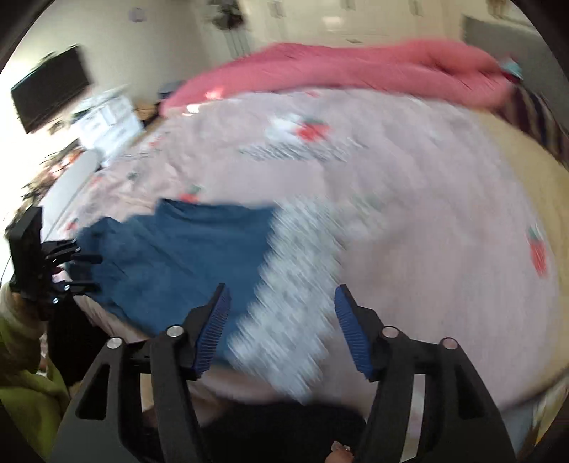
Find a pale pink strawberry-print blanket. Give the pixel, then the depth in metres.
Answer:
(426, 220), 0.220 metres

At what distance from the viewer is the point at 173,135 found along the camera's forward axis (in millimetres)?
628

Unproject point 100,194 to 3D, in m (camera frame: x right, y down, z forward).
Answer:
(-0.580, -0.127, 0.503)

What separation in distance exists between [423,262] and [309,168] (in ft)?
0.72

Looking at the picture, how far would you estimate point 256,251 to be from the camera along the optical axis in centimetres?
24.2

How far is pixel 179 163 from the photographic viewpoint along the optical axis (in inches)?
18.53

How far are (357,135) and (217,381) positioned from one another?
1.448 feet

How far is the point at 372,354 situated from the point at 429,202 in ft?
0.81

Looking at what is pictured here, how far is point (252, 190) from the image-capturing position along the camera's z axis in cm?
33.4

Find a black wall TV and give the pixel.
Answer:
(49, 87)

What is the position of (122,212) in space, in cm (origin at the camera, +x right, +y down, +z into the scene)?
(-37.4, -5.3, 40.7)

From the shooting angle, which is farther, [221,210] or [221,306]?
[221,210]

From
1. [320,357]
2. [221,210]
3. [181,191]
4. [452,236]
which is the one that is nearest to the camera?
[320,357]

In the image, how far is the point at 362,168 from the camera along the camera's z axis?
30.1cm

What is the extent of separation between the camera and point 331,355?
16.4 centimetres

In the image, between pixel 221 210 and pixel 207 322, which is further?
pixel 221 210

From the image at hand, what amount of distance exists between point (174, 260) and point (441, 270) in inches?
12.56

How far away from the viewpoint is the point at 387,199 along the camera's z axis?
25.1cm

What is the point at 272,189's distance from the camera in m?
0.32
